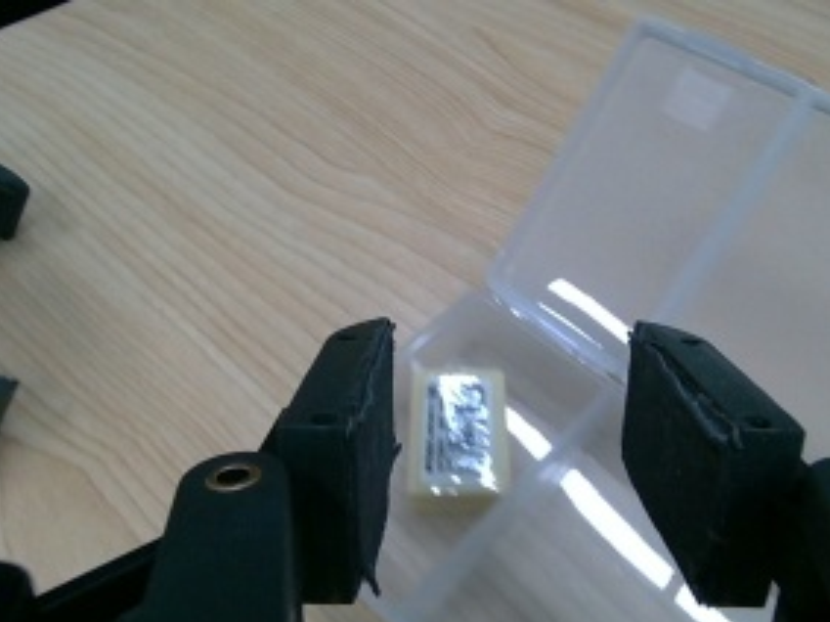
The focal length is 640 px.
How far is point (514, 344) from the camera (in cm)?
17.7
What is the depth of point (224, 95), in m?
0.244
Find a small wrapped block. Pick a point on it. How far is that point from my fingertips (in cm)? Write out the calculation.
Where the fingertips would meet: at (509, 389), depth ~ 11.2 cm
Small wrapped block: at (458, 435), depth ~ 15.4 cm
Ahead = object depth - fingertip depth = 15.4 - 11.2 = 4.2 cm
Right of the fingertips ~ -0.9 cm
Down from the fingertips ~ 1.4 cm
Total distance = sqrt(ahead**2 + right**2 + down**2) = sqrt(4.2**2 + (-0.9)**2 + 1.4**2) = 4.5 cm
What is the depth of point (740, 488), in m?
0.073
